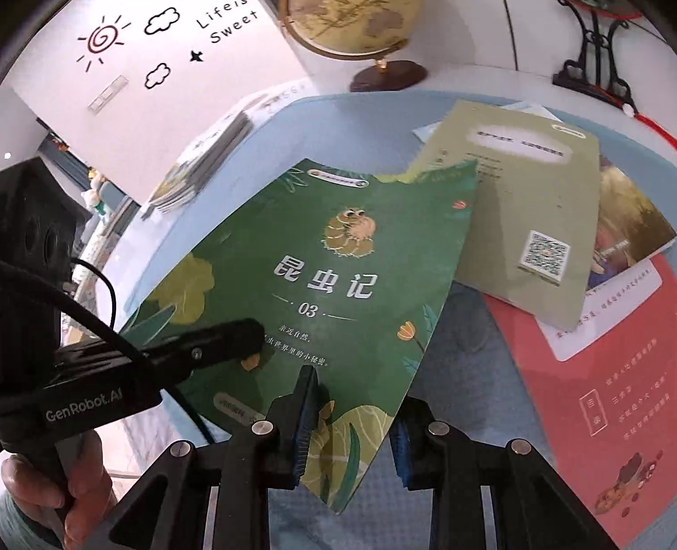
Operator: What is the distance between the camera and the surface at [545, 239] in inches?
Robot: 5.4 inches
Operator: the depth at the olive book at [522, 203] in inches?
Robot: 6.1 inches
Operator: From the camera, how far is the surface at [523, 134] in inches?
Robot: 7.3 inches
Operator: Okay, the surface at [149, 157] versus the surface at [353, 123]: which one's closer to the camera?
Robot: the surface at [353, 123]
